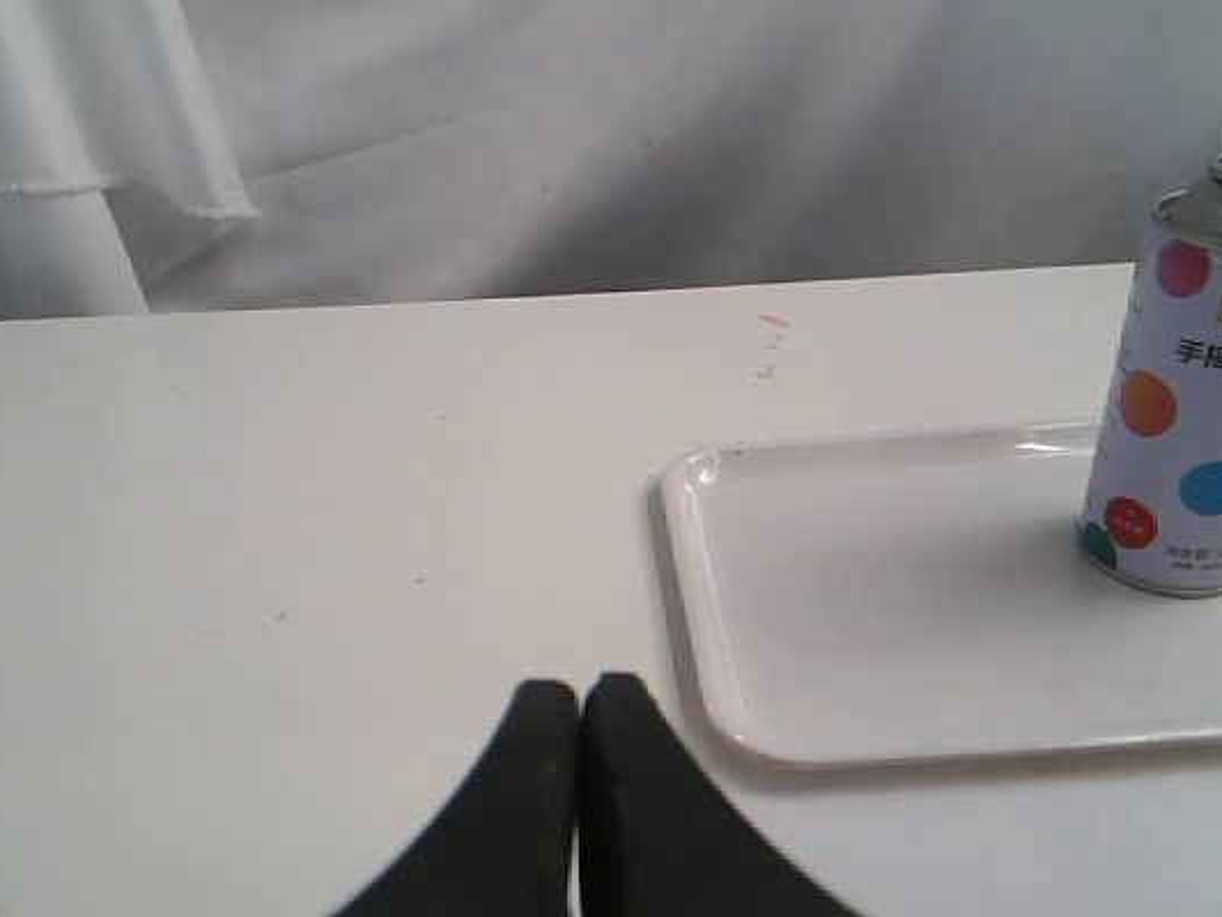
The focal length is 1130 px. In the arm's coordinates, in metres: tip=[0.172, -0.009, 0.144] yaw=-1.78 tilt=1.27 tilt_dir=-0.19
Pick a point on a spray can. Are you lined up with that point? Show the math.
Spray can: at (1200, 389)
Where the gripper would land, going straight down: below the picture
Gap right in the picture ≈ 0.202 m
Gap up in the picture ≈ 0.249 m
Picture right, in the arm's axes = (cos(yaw), sin(yaw)) = (cos(-1.78), sin(-1.78)) = (-0.208, -0.978)
Picture up, in the arm's axes = (-sin(yaw), cos(yaw)) = (0.978, -0.208)
Move = gap right × picture right + gap up × picture up = 0.202 × (-0.208, -0.978) + 0.249 × (0.978, -0.208) = (0.202, -0.249) m
Target = tip + move = (0.172, -0.009) + (0.202, -0.249) = (0.374, -0.258) m
Length of the move = √(0.202² + (-0.249)²) = 0.321 m
Lined up (within 0.02 m)? 0.321 ≥ 0.02, so no
